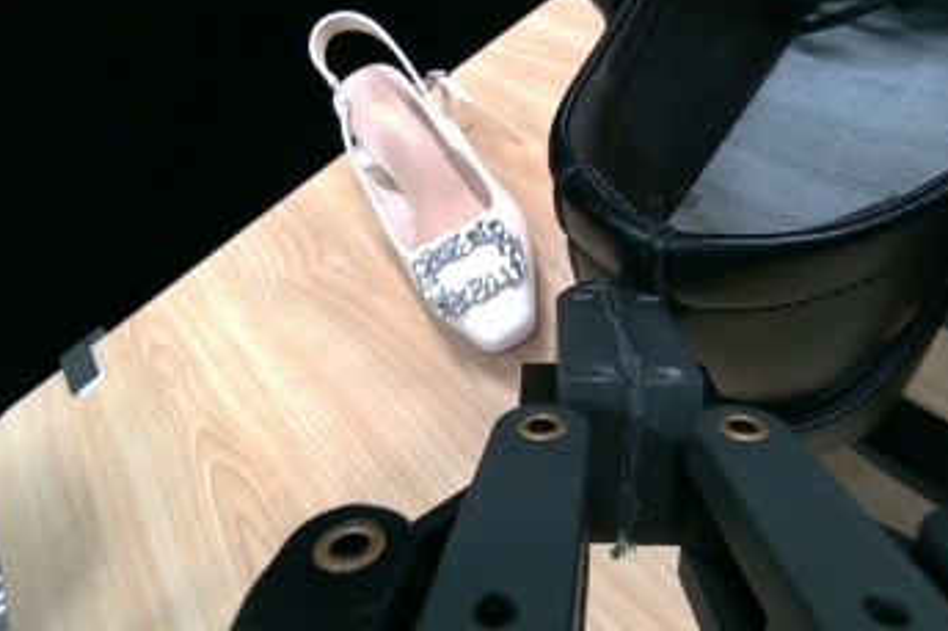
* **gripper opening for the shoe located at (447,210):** 6.7 centimeters
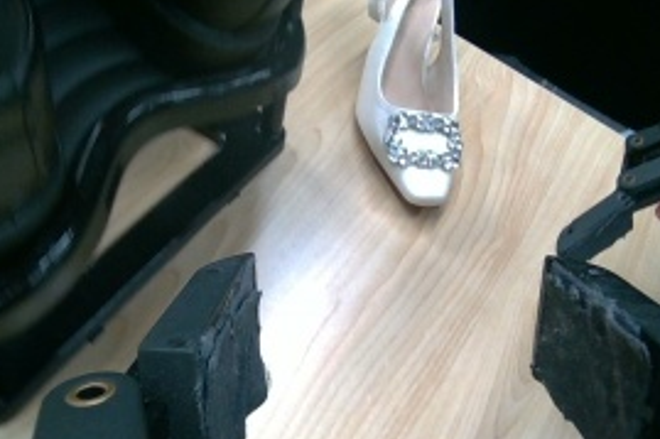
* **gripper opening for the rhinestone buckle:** 5.6 centimeters
